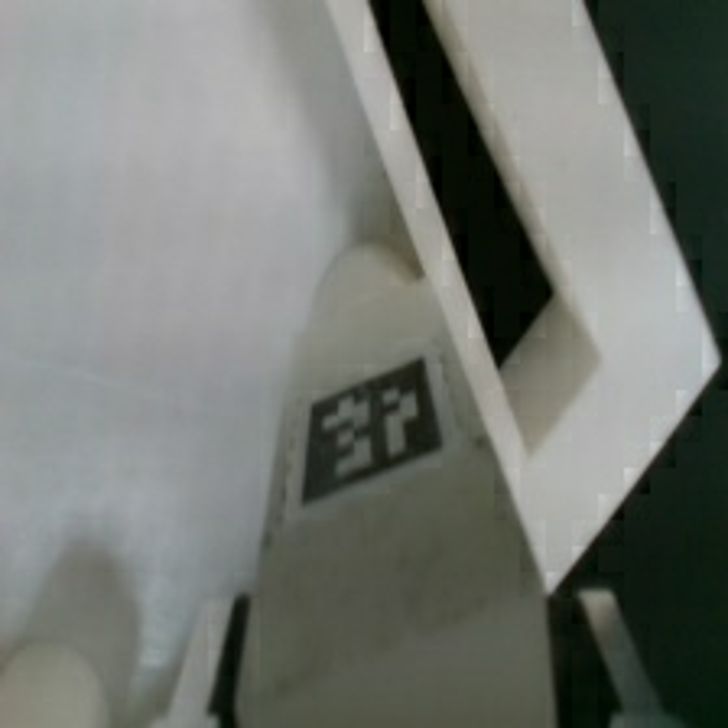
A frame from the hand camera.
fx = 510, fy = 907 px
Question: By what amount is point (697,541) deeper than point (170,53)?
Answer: Estimated 3.2 cm.

